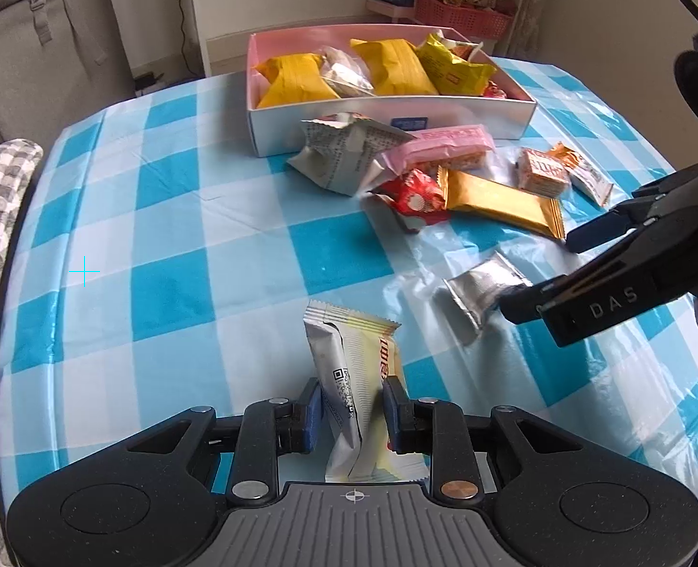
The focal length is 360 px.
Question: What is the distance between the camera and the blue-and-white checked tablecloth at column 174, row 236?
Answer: 0.226 meters

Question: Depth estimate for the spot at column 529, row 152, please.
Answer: 0.260 meters

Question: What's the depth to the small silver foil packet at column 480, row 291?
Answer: 0.202 meters

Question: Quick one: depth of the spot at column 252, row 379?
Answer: 0.180 meters

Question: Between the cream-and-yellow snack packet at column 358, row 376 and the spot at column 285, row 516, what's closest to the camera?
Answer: The spot at column 285, row 516

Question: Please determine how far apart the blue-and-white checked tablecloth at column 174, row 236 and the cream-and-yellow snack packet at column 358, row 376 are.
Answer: 0.167 meters

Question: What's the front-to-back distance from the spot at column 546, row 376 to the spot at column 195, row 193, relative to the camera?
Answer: 0.060 meters

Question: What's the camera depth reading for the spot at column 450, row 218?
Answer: 0.247 meters

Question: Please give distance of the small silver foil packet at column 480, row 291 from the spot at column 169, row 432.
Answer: 0.179 meters

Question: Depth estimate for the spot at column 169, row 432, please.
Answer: 0.080 meters

